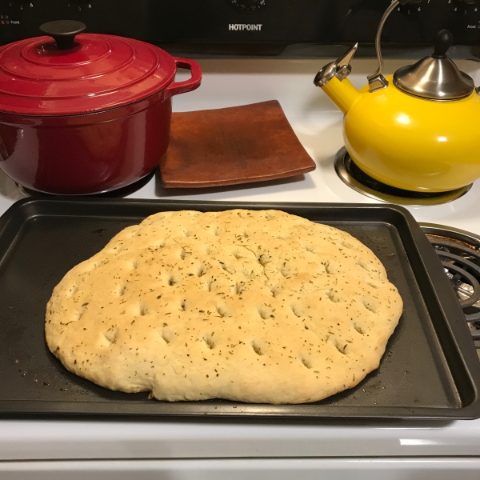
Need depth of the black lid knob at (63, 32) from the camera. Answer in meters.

It's about 0.802 meters away.

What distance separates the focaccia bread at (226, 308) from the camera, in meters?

It's roughly 0.724 meters from the lens.

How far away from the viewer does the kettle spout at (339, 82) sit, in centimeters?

It's roughly 91.8 centimeters from the lens.

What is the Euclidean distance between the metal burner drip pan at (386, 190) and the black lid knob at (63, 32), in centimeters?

Approximately 45.0 centimeters.

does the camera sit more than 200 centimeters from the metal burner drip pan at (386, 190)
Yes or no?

no

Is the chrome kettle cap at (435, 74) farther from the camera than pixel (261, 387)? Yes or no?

yes

